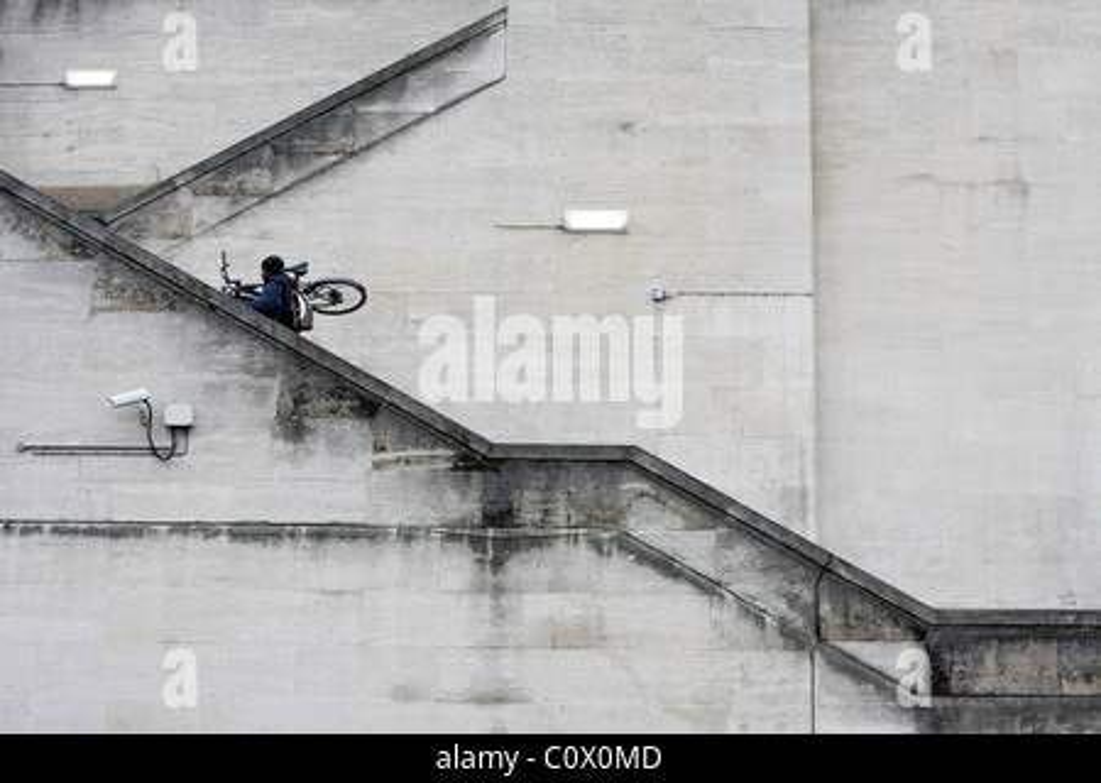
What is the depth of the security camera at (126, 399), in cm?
1867.2
